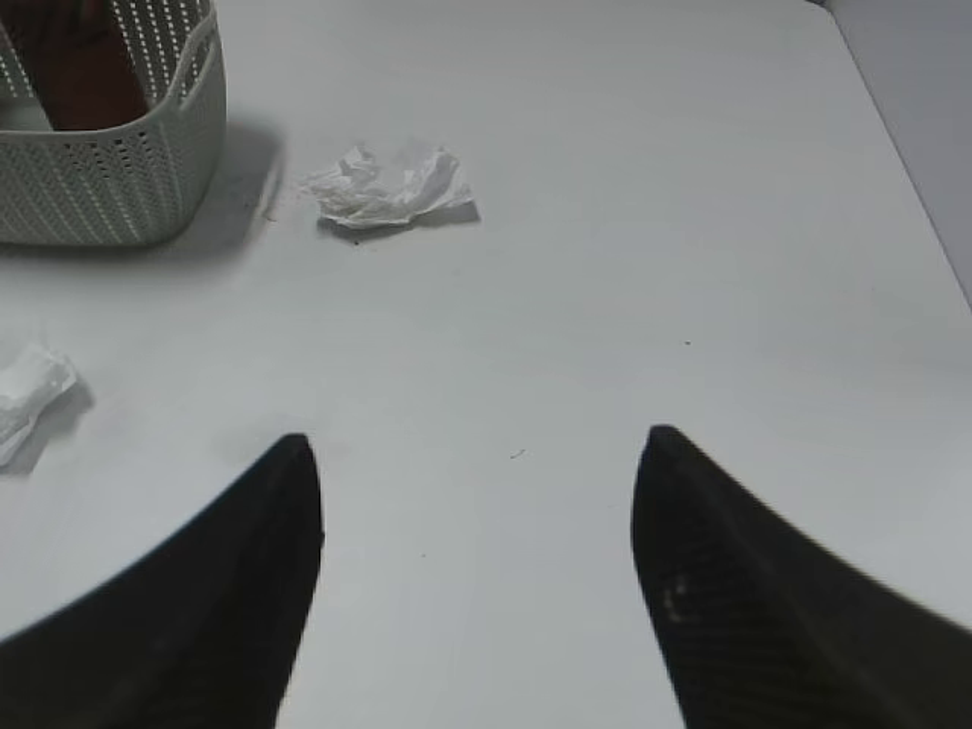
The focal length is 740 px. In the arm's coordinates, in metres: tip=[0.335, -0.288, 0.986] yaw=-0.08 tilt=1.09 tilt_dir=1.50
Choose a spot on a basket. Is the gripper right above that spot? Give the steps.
Basket: pixel (91, 169)
Spot straight below the gripper: below the image
Error right in the image ≈ -0.184 m
Error up in the image ≈ 0.236 m
Image right, in the arm's axes = (cos(yaw), sin(yaw)) = (cos(-0.08), sin(-0.08)) = (0.997, -0.080)
Image up, in the arm's axes = (-sin(yaw), cos(yaw)) = (0.080, 0.997)
Move = error right × image right + error up × image up = -0.184 × (0.997, -0.080) + 0.236 × (0.080, 0.997) = (-0.165, 0.250) m
Target = tip + move = (0.335, -0.288) + (-0.165, 0.250) = (0.170, -0.038) m
Distance to move = √((-0.165)² + 0.250²) = 0.300 m
Lined up (within 0.02 m)? 0.300 ≥ 0.02, so no
